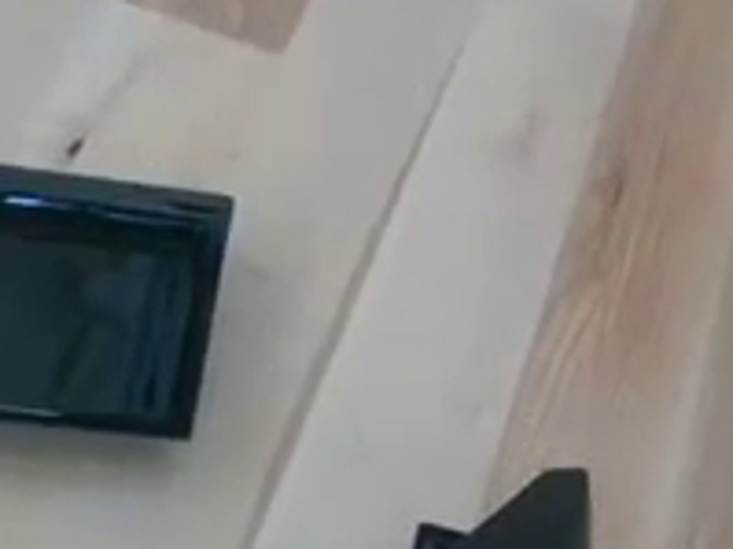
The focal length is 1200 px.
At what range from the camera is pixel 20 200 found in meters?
0.289

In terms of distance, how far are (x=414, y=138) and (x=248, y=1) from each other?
2.43 inches

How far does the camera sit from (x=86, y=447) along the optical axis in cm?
27.2

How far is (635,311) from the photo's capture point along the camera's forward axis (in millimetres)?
302

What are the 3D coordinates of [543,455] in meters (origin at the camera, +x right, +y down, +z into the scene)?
(0.042, 0.042, 0.278)

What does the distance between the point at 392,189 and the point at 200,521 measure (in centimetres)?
9.9

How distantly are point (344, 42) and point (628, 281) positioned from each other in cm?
10.3

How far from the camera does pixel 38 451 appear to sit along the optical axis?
0.270 meters

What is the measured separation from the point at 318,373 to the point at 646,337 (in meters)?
0.082

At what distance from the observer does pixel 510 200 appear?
317mm

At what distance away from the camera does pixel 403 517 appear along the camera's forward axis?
0.268 meters

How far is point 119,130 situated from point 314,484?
0.106 m

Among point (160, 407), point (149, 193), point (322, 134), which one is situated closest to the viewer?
point (160, 407)

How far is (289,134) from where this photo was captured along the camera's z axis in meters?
0.321

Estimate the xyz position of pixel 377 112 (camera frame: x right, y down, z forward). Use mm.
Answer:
(4, -43, 328)

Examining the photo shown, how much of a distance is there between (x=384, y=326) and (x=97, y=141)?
0.085 meters

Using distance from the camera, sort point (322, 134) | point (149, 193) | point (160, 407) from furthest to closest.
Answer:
point (322, 134)
point (149, 193)
point (160, 407)

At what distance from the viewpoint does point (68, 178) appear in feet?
0.958

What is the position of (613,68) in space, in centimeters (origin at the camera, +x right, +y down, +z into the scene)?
(7.2, -6.0, 34.6)

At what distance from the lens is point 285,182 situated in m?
0.313

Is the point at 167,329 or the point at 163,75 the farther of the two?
the point at 163,75

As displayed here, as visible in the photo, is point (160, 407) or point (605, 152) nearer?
point (160, 407)
